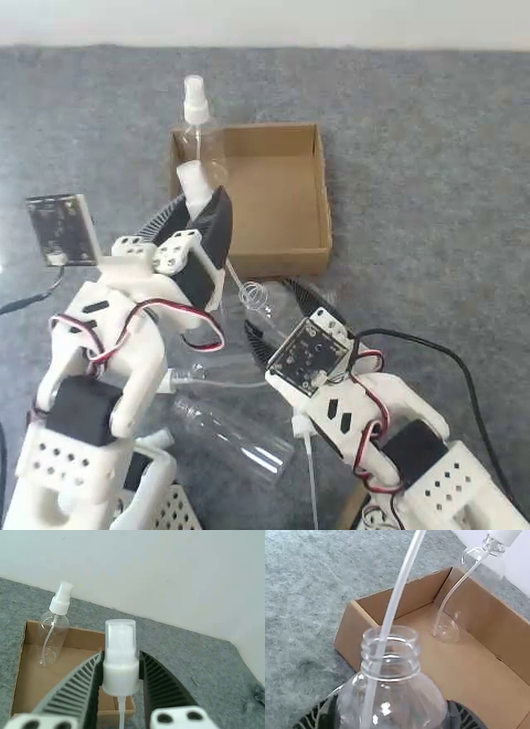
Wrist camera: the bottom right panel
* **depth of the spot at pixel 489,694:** 272 mm
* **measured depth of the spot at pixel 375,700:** 107 mm
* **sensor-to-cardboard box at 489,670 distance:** 291 mm
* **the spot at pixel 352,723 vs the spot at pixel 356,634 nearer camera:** The spot at pixel 352,723
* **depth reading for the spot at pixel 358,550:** 347 mm
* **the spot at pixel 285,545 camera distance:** 309 mm
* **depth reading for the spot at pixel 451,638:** 300 mm
